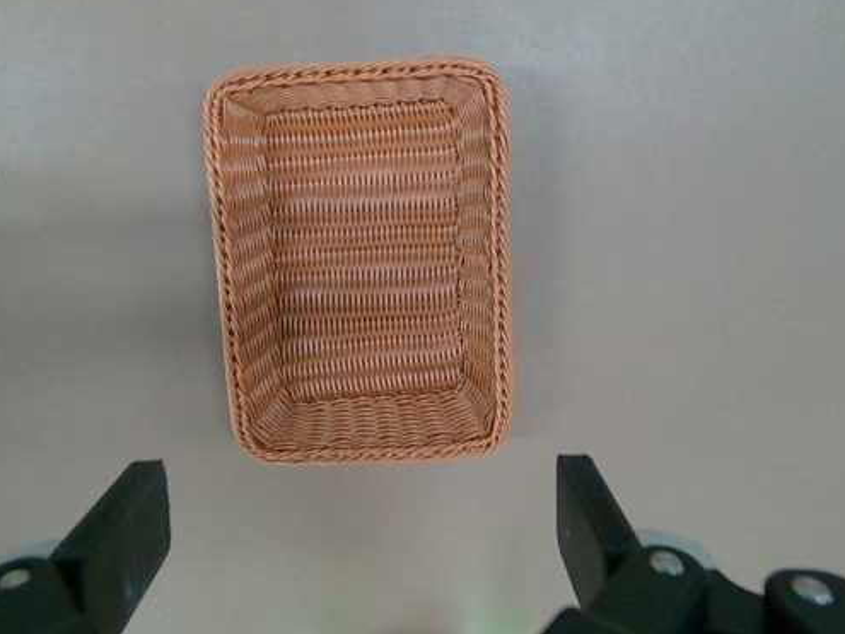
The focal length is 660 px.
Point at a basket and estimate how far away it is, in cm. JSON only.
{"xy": [359, 175], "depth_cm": 59.8}
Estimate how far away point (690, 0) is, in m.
0.567
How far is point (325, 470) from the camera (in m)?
0.651
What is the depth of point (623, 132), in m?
0.588
